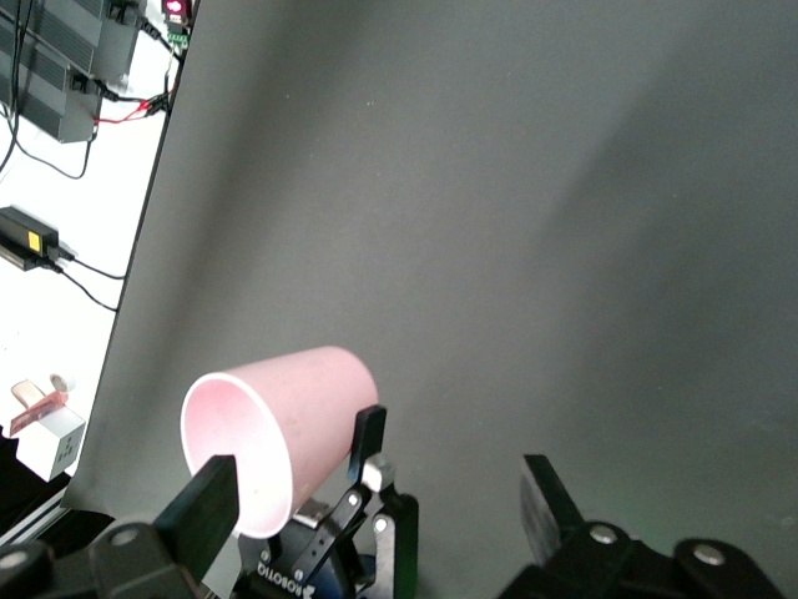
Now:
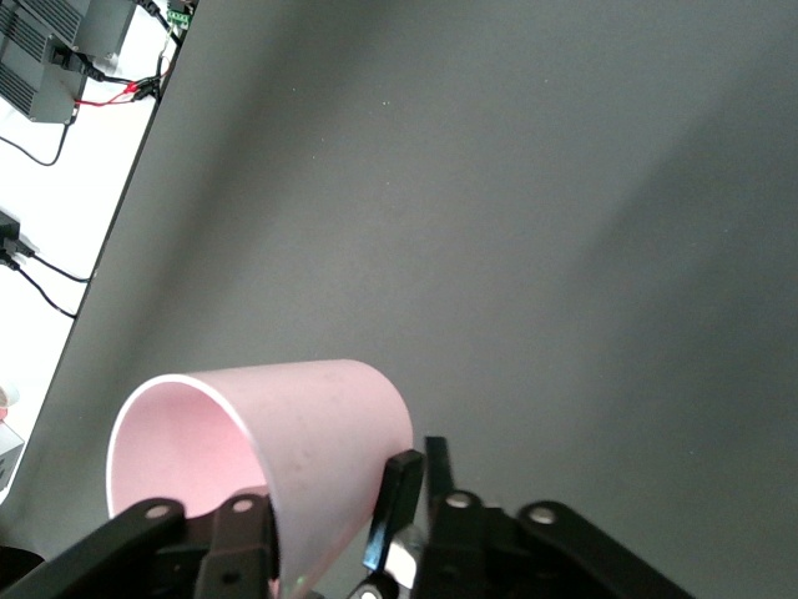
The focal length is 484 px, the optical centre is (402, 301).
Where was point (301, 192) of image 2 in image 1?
[303, 187]
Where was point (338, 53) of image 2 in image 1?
[324, 60]
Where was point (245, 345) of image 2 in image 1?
[268, 323]
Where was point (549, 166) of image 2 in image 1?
[518, 149]
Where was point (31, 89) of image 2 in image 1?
[57, 115]
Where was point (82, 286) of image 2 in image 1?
[120, 283]
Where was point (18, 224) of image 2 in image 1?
[56, 232]
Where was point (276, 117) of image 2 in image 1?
[274, 122]
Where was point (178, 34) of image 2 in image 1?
[180, 53]
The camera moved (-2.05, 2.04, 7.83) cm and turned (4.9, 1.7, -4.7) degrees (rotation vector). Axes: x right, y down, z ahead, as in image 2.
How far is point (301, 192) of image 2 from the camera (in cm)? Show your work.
Same point in image 1: (303, 187)
Lens distortion: small
With the camera's turn undone = (303, 187) rotated by (-4.9, -1.7, 4.7) degrees = (298, 221)
Parallax in y = 221 − 192 = 29 px
Pixels from centre = 221 − 301 = -80 px
Depth = (focal length × move down − pixels from centre × move ahead) ÷ parallax = (484 × 2.04 − (-80) × 7.83) ÷ 29 = (987.36 − (-626.4)) ÷ 29 = 1613.76 ÷ 29 = 55.6 cm
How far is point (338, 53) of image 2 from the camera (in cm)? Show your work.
Same point in image 1: (324, 60)
Lens distortion: small
With the camera's turn undone = (324, 60) rotated by (-4.9, -1.7, 4.7) degrees = (330, 103)
Parallax in y = 103 − 53 = 50 px
Pixels from centre = 103 − 301 = -198 px
Depth = (focal length × move down − pixels from centre × move ahead) ÷ parallax = (484 × 2.04 − (-198) × 7.83) ÷ 50 = (987.36 − (-1550.34)) ÷ 50 = 2537.7 ÷ 50 = 50.8 cm
